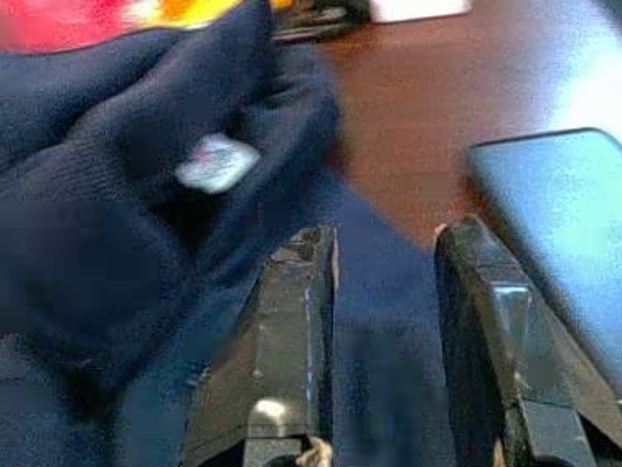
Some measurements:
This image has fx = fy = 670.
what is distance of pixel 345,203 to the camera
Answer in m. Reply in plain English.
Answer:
The camera is 0.283 meters from pixel 345,203.
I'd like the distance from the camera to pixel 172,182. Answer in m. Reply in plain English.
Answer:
Around 0.217 meters.
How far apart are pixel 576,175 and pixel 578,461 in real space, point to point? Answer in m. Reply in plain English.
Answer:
Somewhere around 0.222 meters.
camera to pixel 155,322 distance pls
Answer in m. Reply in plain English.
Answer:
Its depth is about 0.193 meters.
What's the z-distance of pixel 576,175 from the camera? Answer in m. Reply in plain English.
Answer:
Somewhere near 0.265 meters.
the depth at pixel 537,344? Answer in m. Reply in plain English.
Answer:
Looks like 0.074 meters.
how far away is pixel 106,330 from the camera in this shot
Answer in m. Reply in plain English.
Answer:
0.180 meters from the camera.
